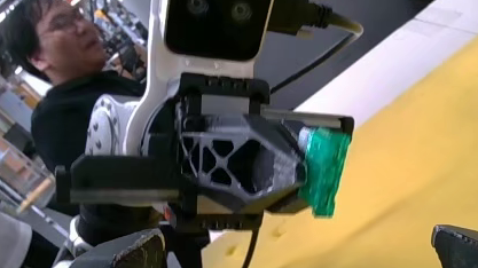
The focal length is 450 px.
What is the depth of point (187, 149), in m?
0.161
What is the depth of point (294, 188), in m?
0.112
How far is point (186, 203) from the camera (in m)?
0.171
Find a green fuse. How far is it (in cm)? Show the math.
Pixel: (323, 147)
Edges: (309, 204), (326, 130)
Size in the image = sqrt((326 - 309)^2 + (204 - 130)^2) = 76 px
Physical size ≈ 1.9 cm
Depth = focal length * physical size / size in the image = 450 * 1.9 / 76 = 11.2 cm
